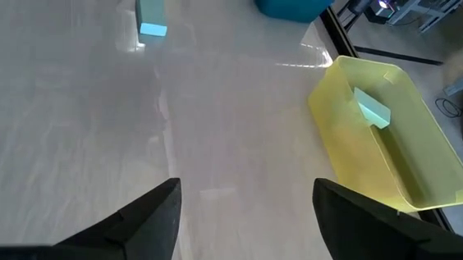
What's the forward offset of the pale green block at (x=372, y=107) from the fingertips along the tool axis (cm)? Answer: ~24.4 cm
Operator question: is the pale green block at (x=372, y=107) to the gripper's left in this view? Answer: No
